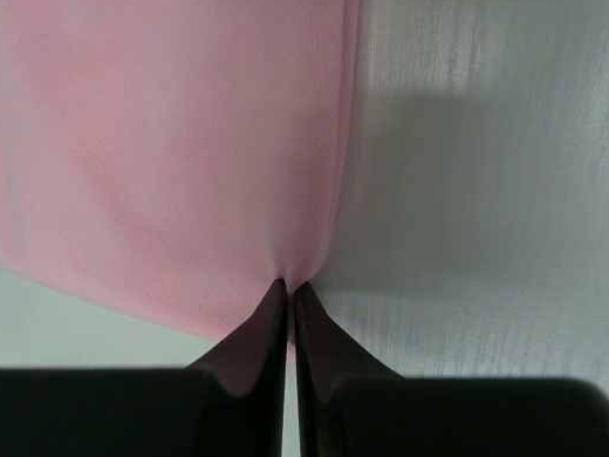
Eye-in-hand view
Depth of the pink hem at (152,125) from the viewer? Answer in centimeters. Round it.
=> About 14 cm.
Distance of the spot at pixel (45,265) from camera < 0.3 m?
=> Yes.
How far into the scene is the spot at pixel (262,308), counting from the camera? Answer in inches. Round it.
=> About 5 in.
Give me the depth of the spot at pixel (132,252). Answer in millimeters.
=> About 168 mm.
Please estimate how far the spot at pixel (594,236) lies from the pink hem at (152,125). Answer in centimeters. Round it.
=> About 13 cm.
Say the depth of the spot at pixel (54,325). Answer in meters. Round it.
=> About 0.23 m.
